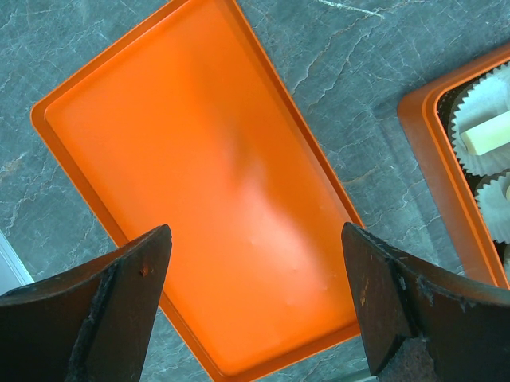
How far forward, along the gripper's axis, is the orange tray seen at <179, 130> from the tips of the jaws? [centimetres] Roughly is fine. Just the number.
13
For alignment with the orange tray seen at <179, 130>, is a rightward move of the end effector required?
no
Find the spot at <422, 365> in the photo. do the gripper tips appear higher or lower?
higher
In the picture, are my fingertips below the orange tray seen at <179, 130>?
yes
